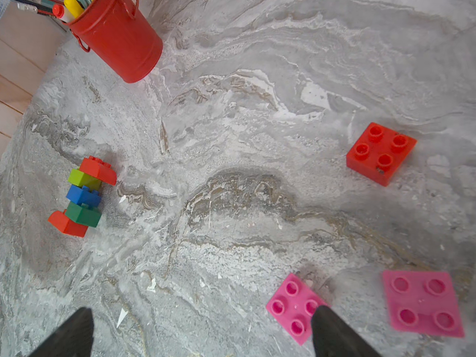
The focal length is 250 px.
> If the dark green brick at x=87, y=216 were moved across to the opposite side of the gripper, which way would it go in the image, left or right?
right
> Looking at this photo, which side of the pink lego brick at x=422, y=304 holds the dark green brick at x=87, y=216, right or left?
left
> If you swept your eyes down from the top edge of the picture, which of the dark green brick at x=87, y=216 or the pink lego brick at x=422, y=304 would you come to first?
the dark green brick
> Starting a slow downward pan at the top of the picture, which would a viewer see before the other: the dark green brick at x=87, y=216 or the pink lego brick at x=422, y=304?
the dark green brick
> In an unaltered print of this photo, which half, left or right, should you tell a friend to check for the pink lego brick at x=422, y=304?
right
